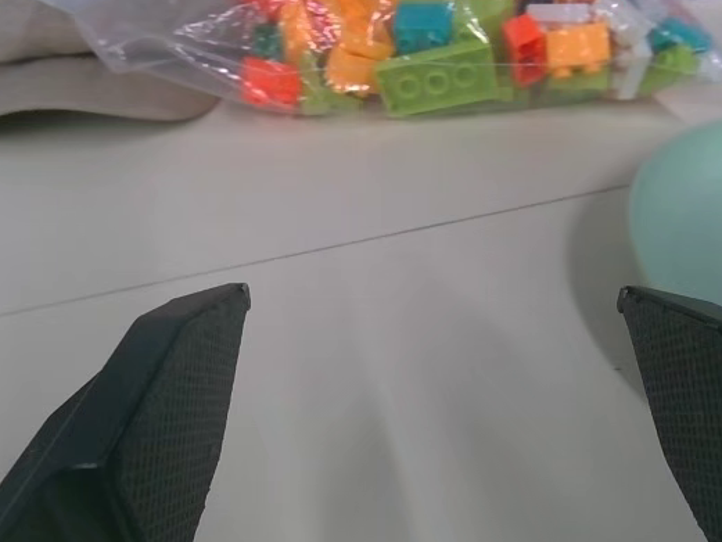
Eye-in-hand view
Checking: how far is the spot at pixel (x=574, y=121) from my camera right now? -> 11.8 in
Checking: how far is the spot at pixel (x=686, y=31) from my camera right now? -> 10.7 in
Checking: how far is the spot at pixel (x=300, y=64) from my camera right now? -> 12.1 in
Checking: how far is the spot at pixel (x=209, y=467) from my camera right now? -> 3.2 in
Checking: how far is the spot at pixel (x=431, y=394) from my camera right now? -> 7.5 in
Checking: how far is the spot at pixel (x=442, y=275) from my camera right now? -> 9.0 in
